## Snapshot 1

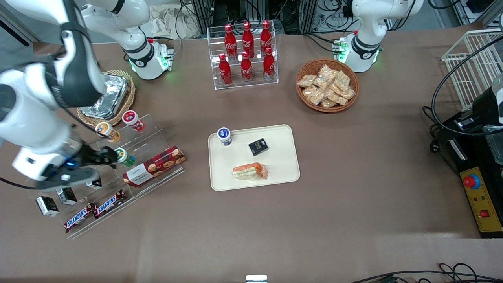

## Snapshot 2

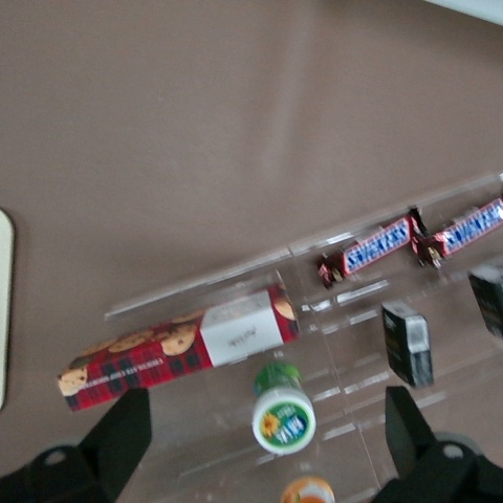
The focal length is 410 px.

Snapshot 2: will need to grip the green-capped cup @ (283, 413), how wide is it 5.3 cm
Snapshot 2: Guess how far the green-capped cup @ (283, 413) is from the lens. 35.3 cm
